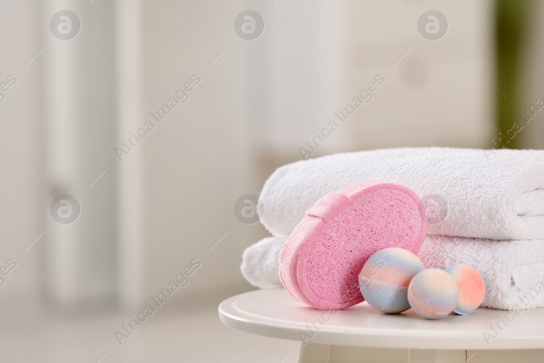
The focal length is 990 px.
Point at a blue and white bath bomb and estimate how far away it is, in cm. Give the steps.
Location: (388, 279)
Edges: (375, 308), (402, 249)
Apparent size = √((402 - 375)² + (308 - 249)²) = 65 px
Physical size ≈ 5.0 cm
Distance from the camera = focal length × physical size / apparent size = 990 × 5.0 / 65 = 76.2 cm
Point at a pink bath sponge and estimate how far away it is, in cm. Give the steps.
Location: (348, 241)
Edges: (287, 289), (412, 191)
Apparent size = √((412 - 287)² + (289 - 191)²) = 159 px
Physical size ≈ 12.8 cm
Distance from the camera = focal length × physical size / apparent size = 990 × 12.8 / 159 = 79.7 cm
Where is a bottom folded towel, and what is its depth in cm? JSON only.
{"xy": [513, 267], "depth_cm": 80.5}
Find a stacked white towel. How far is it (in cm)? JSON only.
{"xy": [491, 216], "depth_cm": 79.3}
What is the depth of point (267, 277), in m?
0.974
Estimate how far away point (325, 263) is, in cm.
78.4
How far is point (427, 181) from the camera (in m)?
0.856
